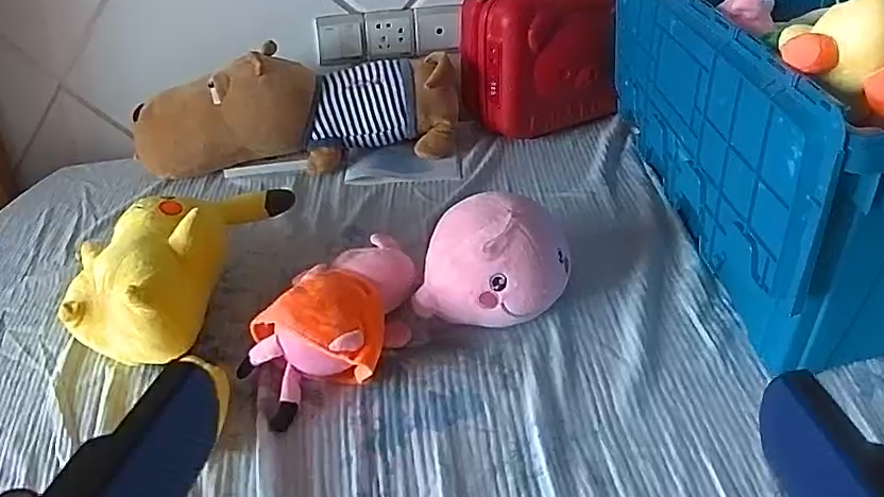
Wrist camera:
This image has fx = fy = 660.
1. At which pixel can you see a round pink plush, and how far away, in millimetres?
(495, 261), 627 mm
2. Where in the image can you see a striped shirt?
(363, 105)
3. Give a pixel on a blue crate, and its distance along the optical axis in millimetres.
(803, 187), 465 mm
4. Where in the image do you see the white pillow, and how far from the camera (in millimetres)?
white pillow not found
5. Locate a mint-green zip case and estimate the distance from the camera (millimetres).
no mint-green zip case in view
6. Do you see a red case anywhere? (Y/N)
Y
